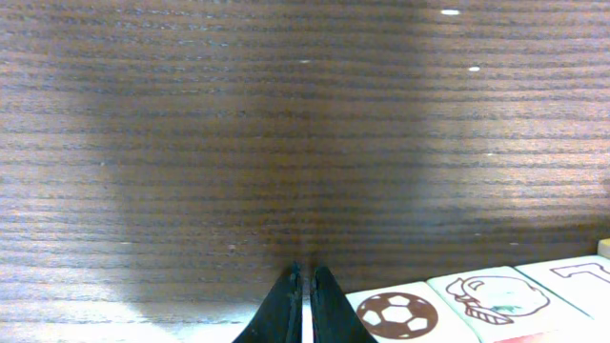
- the block located at (x=395, y=303) from gripper fingertips (centimetres): 2.8
